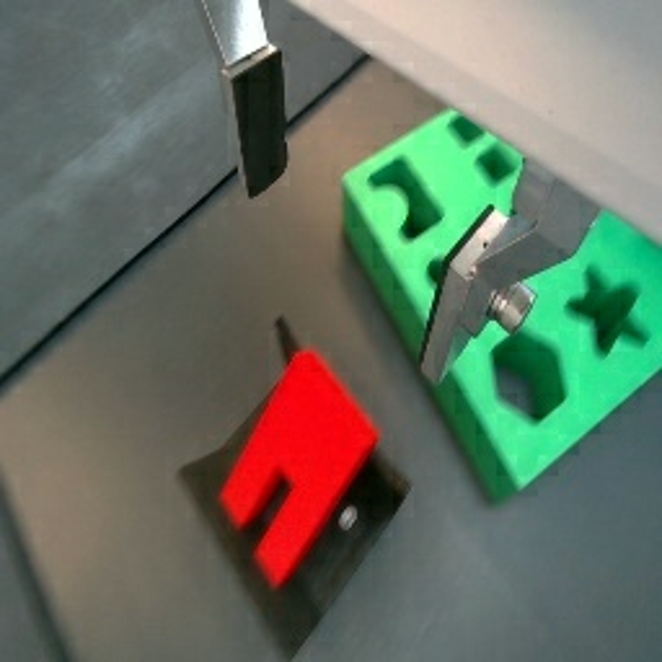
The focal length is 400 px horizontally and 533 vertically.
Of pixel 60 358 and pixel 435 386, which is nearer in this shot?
pixel 435 386

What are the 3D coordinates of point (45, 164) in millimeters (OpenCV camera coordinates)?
(-240, -108, 345)

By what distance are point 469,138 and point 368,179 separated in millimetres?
114

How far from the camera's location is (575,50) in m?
0.061

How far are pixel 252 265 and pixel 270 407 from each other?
148 mm

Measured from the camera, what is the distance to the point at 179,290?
0.375 metres

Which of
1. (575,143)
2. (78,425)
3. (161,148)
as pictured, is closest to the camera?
(575,143)

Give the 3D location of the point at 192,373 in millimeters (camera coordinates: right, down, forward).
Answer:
(-112, 28, 346)

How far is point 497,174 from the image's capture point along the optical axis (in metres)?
0.366

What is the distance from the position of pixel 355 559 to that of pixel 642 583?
0.199 metres

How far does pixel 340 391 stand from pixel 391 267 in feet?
0.339

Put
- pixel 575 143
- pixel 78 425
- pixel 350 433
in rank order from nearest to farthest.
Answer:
pixel 575 143
pixel 350 433
pixel 78 425

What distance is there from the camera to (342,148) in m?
0.425

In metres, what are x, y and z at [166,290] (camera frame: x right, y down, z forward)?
(-0.146, -0.028, 0.376)

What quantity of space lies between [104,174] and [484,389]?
1.148 feet

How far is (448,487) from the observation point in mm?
305

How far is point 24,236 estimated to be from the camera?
34.4 cm

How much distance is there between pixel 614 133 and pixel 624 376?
27.2 centimetres

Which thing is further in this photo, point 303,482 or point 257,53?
point 303,482

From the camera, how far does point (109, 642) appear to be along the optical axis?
0.919 ft

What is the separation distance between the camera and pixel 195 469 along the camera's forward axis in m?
0.290

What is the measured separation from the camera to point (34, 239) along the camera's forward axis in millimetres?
347

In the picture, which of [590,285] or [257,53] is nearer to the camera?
[257,53]
